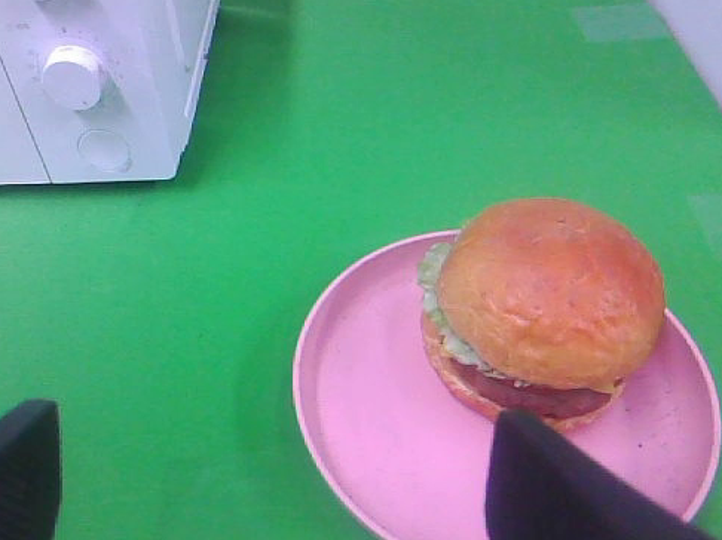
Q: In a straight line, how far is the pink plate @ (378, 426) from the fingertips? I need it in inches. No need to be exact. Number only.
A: 11
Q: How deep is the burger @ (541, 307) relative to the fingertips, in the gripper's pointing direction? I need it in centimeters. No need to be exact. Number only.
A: 19
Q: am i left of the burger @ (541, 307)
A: yes
